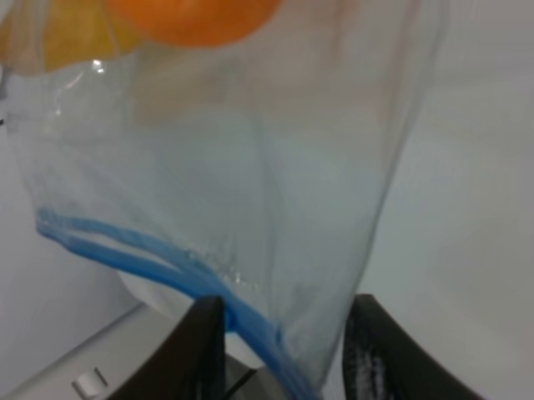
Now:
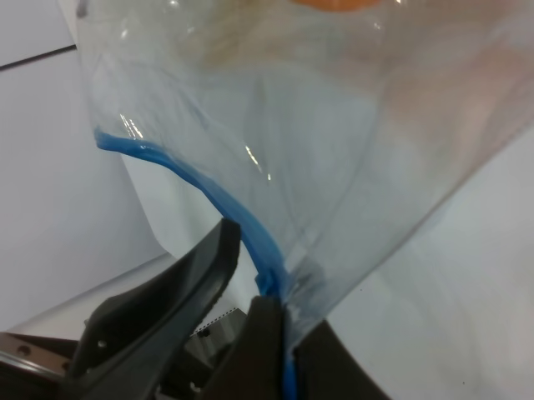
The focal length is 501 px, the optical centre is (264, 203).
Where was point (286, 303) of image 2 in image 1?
on the gripper
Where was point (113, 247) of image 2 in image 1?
[87, 307]
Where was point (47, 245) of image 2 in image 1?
[19, 317]
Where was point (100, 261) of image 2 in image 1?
[75, 324]
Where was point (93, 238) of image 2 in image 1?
[65, 302]
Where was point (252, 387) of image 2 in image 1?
on the gripper
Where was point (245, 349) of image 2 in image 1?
on the gripper
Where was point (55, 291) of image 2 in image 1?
[33, 362]
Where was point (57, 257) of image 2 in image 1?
[31, 327]
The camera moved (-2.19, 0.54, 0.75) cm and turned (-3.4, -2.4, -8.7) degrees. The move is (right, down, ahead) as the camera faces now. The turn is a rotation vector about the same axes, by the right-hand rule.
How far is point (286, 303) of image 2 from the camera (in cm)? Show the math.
In image 1: it moves with the camera, so can't triangulate
Depth: about 11.0 cm
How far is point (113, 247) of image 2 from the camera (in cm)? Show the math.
In image 1: (87, 307)
Lens distortion: small
With the camera's turn undone = (87, 307) rotated by (3.4, 2.4, 8.7) degrees = (101, 250)
Parallax in x = 101 - 113 = -12 px
Pixels from centre = 101 - 264 = -163 px
Depth = (focal length * move right - pixels from centre * move ahead) / parallax = (501 * (-2.19) - (-163) * 0.75) / (-12) = (-1097.19 - (-122.25)) / (-12) = -974.94 / (-12) = 81.2 cm
